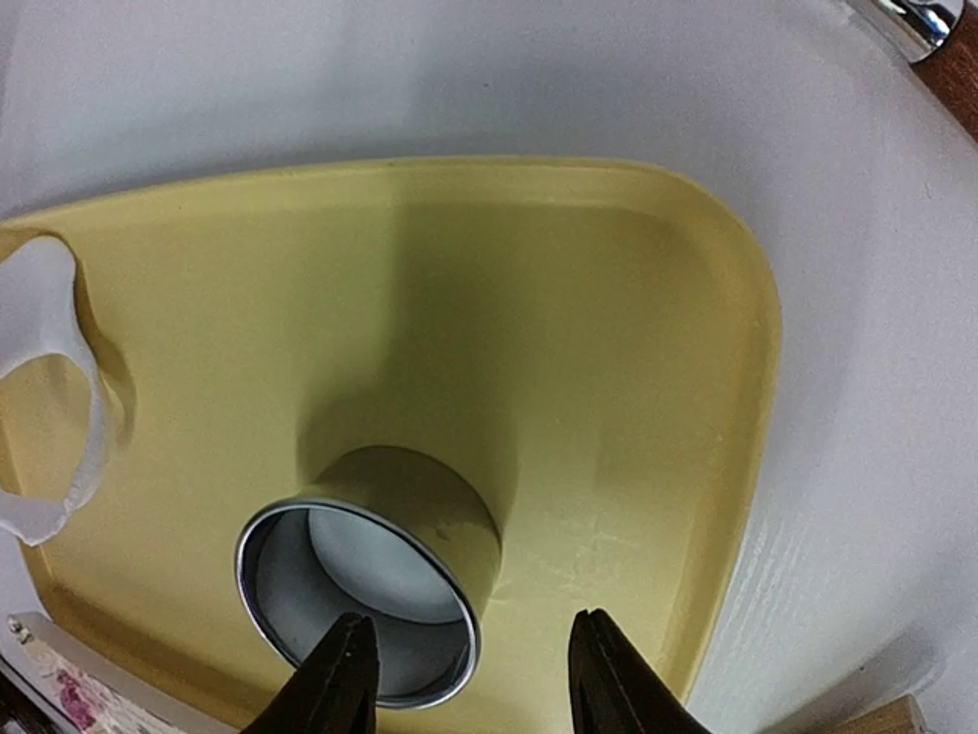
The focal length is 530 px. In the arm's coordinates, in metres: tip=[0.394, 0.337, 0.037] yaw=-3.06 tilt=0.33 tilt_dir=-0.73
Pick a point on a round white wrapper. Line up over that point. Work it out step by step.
Round white wrapper: pixel (89, 441)
Spot straight below the gripper: (520, 538)
Gap right in the image: about -0.149 m
Gap up in the image: about 0.013 m
Image right, in the arm's axes = (cos(yaw), sin(yaw)) = (cos(-3.06), sin(-3.06)) = (-0.997, -0.082)
Image up, in the arm's axes = (-sin(yaw), cos(yaw)) = (0.082, -0.997)
Move = gap right * image right + gap up * image up = -0.149 * (-0.997, -0.082) + 0.013 * (0.082, -0.997) = (0.150, -0.001) m
Target = tip + move = (0.394, 0.337) + (0.150, -0.001) = (0.544, 0.336) m
Distance to move = sqrt(0.150^2 + (-0.001)^2) = 0.150 m
Lined up already (within 0.02 m)? 0.150 >= 0.02, so no
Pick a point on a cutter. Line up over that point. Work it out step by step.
Cutter: pixel (401, 528)
Spot straight below the gripper: (520, 538)
Gap right in the image: about -0.018 m
Gap up in the image: about 0.020 m
Image right, in the arm's axes = (cos(yaw), sin(yaw)) = (cos(-3.06), sin(-3.06)) = (-0.997, -0.082)
Image up, in the arm's axes = (-sin(yaw), cos(yaw)) = (0.082, -0.997)
Move = gap right * image right + gap up * image up = -0.018 * (-0.997, -0.082) + 0.020 * (0.082, -0.997) = (0.020, -0.018) m
Target = tip + move = (0.394, 0.337) + (0.020, -0.018) = (0.414, 0.319) m
Distance to move = sqrt(0.020^2 + (-0.018)^2) = 0.027 m
Lined up already (within 0.02 m)? 0.027 >= 0.02, so no
